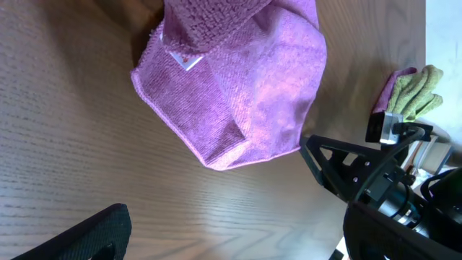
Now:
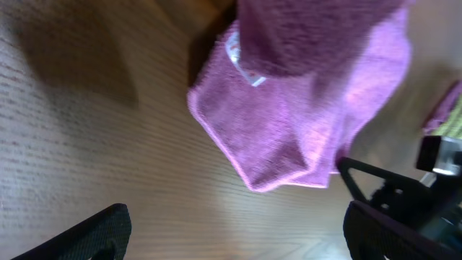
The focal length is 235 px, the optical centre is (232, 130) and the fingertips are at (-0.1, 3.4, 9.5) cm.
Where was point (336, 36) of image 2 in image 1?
[224, 22]
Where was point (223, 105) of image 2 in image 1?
[167, 89]
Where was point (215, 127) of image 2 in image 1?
[163, 109]
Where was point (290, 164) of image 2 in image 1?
[233, 138]
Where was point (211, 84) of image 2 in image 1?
[153, 71]
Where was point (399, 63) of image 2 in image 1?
[315, 50]
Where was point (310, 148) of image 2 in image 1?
[241, 119]
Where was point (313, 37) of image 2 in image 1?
[209, 24]
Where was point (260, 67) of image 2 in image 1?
[179, 49]
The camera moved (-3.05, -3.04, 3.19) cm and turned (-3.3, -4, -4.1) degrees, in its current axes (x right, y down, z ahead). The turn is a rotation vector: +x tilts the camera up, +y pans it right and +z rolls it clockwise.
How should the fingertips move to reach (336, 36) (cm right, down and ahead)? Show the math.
In image 1: (224, 22)
Lens distortion: small
With the camera's turn undone = (224, 22) rotated by (3.3, 4, 4.1) degrees = (249, 5)
Parallax in x = 249 - 336 = -87 px
Pixels from centre = 249 - 232 = 17 px
Depth = (focal length · move right - pixels from centre · move ahead) / parallax = (235 · (-3.05) - 17 · 3.19) / (-87) = (-716.75 - 54.23) / (-87) = -770.98 / (-87) = 8.9 cm
Right of the camera = (x - centre x) · depth / focal length = (336 - 232) · 8.9 / 235 = 3.9 cm
Down from the camera = (y - centre y) · depth / focal length = (36 - 130) · 8.9 / 235 = -3.6 cm
Offset = (right, down, depth) - fingertips = (3.9, -3.6, 8.9) - (-0.1, 3.4, 9.5) = (4.0, -7.0, -0.6) cm
Would the fingertips close on that exact spot? no
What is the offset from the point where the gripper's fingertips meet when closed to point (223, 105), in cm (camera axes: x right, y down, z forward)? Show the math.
In image 1: (167, 89)
Lens distortion: small
With the camera's turn undone = (167, 89) rotated by (3.3, 4, 4.1) degrees = (187, 72)
Parallax in x = 187 - 223 = -36 px
Pixels from centre = 187 - 232 = -45 px
Depth = (focal length · move right - pixels from centre · move ahead) / parallax = (235 · (-3.05) - (-45) · 3.19) / (-36) = (-716.75 - (-143.55)) / (-36) = -573.2 / (-36) = 15.9 cm
Right of the camera = (x - centre x) · depth / focal length = (223 - 232) · 15.9 / 235 = -0.6 cm
Down from the camera = (y - centre y) · depth / focal length = (105 - 130) · 15.9 / 235 = -1.7 cm
Offset = (right, down, depth) - fingertips = (-0.6, -1.7, 15.9) - (-0.1, 3.4, 9.5) = (-0.5, -5.1, 6.4) cm
Would the fingertips close on that exact spot? no
